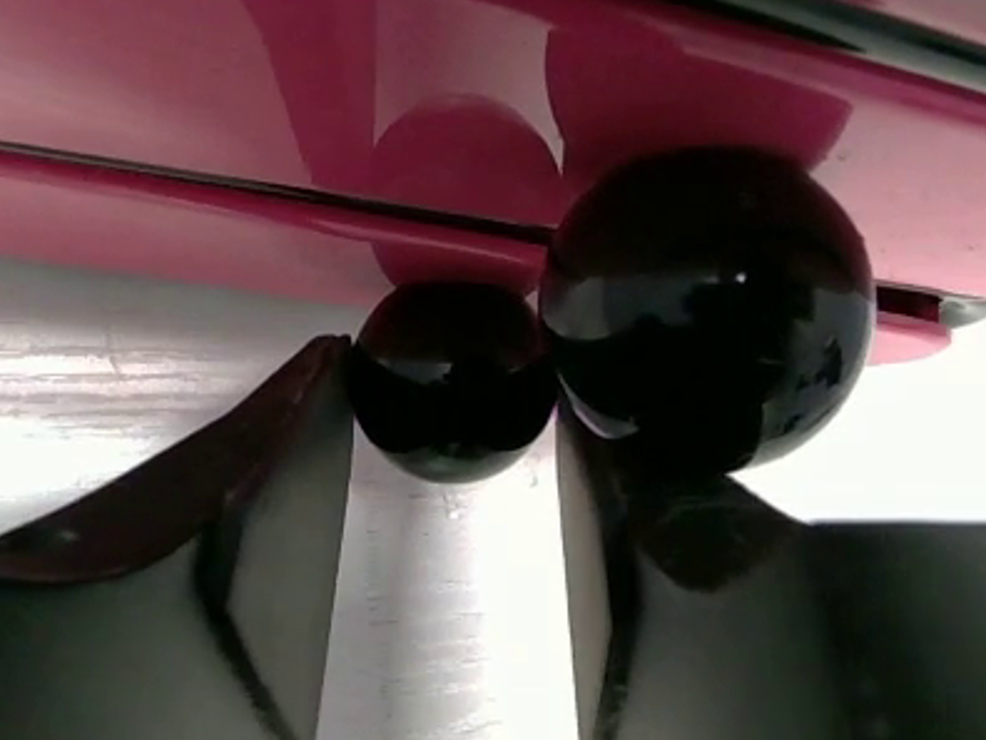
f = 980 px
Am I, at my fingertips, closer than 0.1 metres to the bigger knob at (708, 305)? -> Yes
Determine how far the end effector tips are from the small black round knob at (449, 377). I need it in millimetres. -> 23
